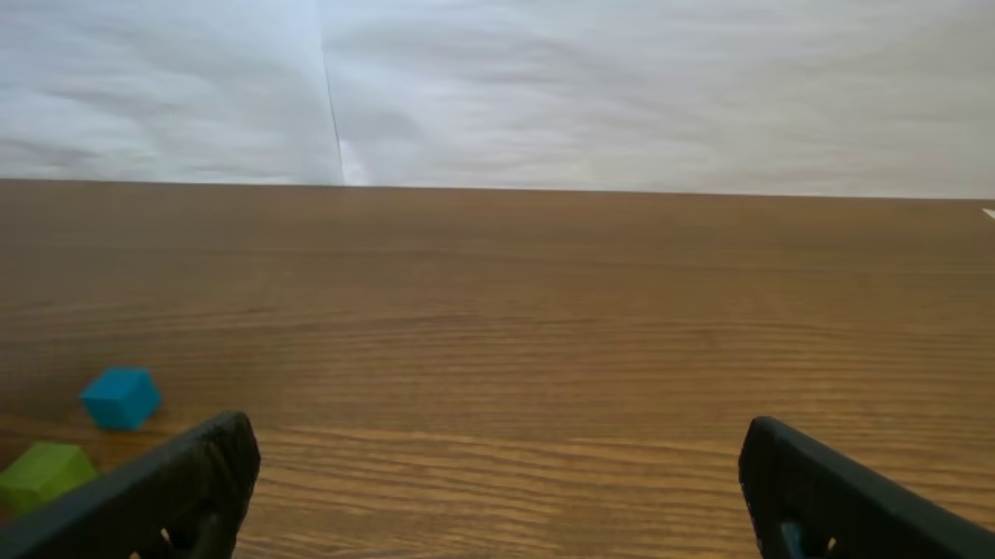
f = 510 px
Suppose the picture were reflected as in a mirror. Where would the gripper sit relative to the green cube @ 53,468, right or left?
left
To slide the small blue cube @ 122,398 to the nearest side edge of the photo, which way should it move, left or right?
left
